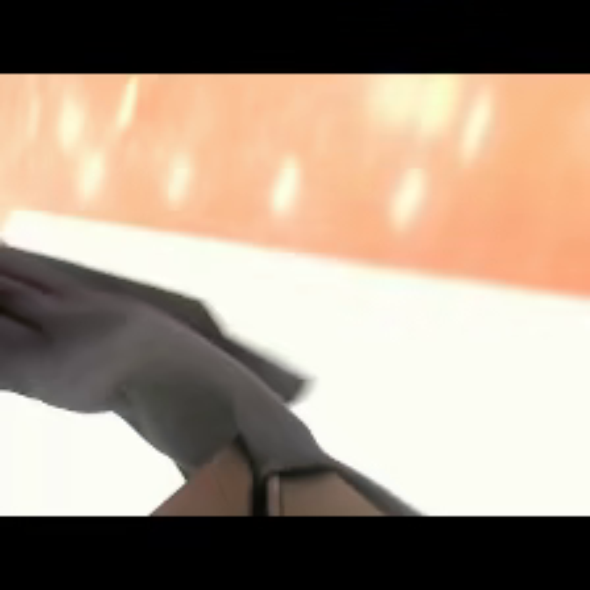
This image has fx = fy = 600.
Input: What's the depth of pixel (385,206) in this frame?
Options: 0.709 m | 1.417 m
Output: 0.709 m
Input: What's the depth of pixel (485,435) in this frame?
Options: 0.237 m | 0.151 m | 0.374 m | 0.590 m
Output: 0.590 m
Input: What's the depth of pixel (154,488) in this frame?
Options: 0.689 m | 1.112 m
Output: 0.689 m
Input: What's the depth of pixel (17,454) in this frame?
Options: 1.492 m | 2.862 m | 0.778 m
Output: 0.778 m
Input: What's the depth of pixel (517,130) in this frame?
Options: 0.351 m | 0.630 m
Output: 0.630 m
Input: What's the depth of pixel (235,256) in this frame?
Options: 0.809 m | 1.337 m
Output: 0.809 m
